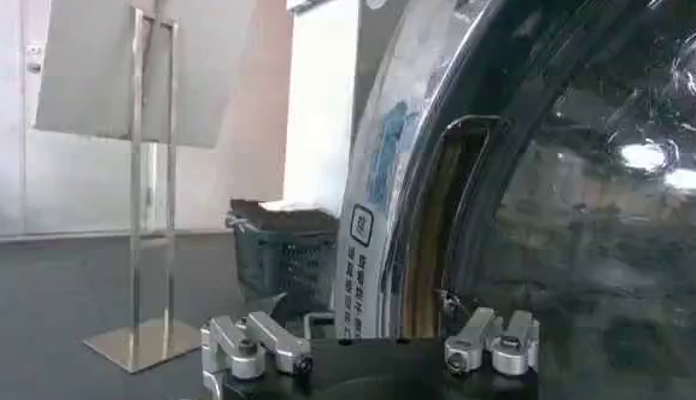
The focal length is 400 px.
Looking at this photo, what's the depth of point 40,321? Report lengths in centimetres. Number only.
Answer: 141.7
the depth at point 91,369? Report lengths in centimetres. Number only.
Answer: 111.8
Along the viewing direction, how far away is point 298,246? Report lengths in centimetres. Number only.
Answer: 154.2
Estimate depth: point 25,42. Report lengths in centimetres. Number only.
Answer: 247.3
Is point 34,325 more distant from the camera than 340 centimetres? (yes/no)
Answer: no
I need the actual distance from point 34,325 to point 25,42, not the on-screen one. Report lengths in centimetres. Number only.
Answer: 200.4
